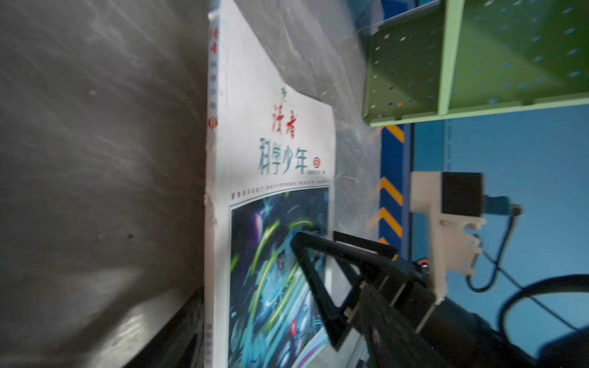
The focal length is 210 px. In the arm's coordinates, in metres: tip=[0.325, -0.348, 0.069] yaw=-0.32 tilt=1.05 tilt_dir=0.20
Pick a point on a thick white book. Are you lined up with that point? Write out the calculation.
Thick white book: pixel (271, 136)
Going straight down, the gripper lands at: (232, 279)
Error right in the picture ≈ 0.038 m
Error up in the picture ≈ 0.079 m
Picture right, in the arm's axes = (cos(yaw), sin(yaw)) = (cos(-0.32), sin(-0.32)) = (0.949, -0.315)
Picture up, in the arm's axes = (-sin(yaw), cos(yaw)) = (0.315, 0.949)
Move = error right × picture right + error up × picture up = 0.038 × (0.949, -0.315) + 0.079 × (0.315, 0.949) = (0.061, 0.063) m
Target = tip + move = (0.325, -0.348) + (0.061, 0.063) = (0.386, -0.285) m
Distance to move = √(0.061² + 0.063²) = 0.088 m
Lined up (within 0.02 m)? 0.088 ≥ 0.02, so no
